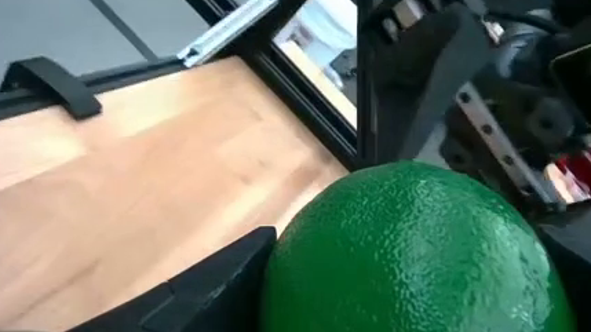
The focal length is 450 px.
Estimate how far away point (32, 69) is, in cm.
31.8
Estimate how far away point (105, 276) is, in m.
0.272
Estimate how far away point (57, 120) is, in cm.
31.5
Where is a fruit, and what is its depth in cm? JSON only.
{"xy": [416, 314], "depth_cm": 6.9}
